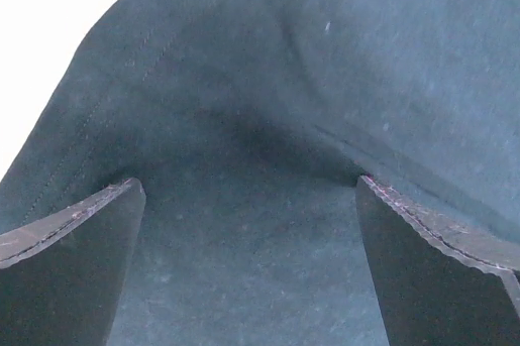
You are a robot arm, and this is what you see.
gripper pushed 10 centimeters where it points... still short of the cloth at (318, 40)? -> No.
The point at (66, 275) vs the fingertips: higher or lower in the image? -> Lower.
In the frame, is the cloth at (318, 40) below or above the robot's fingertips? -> Above.
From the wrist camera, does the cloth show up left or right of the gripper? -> Right.
